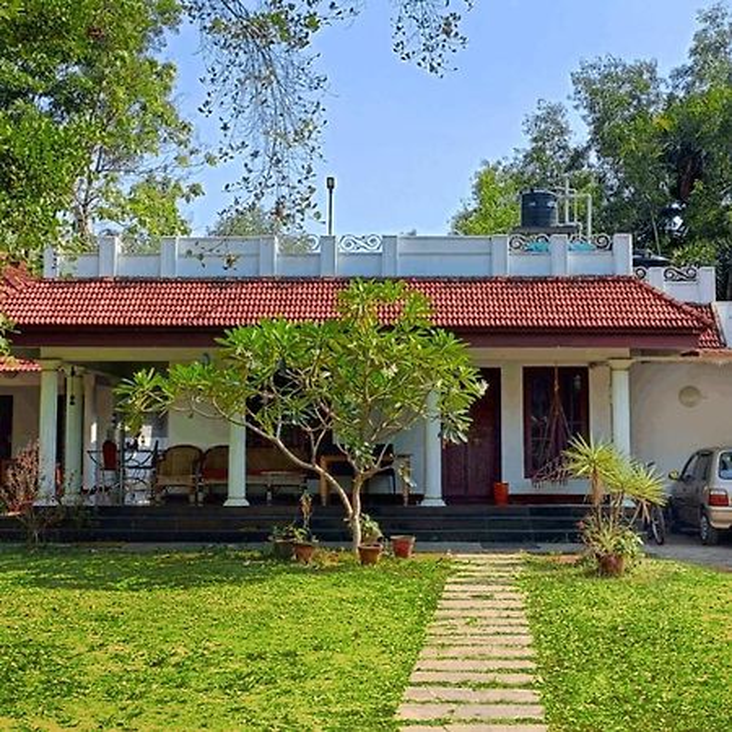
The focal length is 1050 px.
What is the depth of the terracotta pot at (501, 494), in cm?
1676.6
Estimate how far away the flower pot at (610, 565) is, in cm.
1185.9
